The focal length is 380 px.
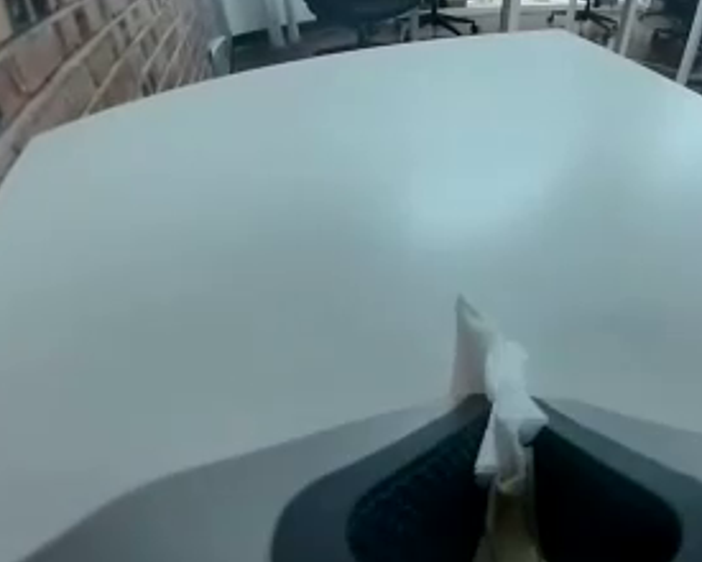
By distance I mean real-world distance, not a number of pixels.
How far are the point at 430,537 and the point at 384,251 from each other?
0.114 m

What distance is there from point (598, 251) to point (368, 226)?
108mm

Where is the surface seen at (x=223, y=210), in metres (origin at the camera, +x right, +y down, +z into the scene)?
(-0.068, -0.035, 0.210)

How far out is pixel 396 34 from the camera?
97.68 inches

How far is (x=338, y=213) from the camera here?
0.193m

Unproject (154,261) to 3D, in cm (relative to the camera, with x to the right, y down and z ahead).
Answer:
(-9.6, -0.7, 19.4)

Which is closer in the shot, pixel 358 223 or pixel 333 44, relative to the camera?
pixel 358 223

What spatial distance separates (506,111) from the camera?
234 millimetres

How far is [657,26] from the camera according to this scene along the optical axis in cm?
214.0

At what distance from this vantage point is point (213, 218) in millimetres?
207

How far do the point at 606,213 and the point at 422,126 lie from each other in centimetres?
13.1

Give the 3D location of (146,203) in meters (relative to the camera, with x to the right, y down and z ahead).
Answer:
(-0.121, -0.040, 0.227)

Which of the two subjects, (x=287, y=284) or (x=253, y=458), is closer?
(x=253, y=458)

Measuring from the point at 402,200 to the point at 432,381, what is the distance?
0.096m

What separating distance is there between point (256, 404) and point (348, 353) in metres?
0.036

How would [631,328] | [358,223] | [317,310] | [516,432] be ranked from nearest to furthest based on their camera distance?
1. [516,432]
2. [631,328]
3. [317,310]
4. [358,223]

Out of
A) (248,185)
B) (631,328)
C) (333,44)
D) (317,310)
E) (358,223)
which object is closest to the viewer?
(631,328)

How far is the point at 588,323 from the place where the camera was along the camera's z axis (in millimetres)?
126

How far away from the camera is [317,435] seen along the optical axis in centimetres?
12.7

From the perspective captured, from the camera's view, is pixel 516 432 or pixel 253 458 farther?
pixel 253 458

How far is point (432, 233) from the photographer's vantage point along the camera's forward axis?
172 millimetres

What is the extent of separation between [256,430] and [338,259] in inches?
2.98

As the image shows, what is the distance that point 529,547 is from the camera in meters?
0.095
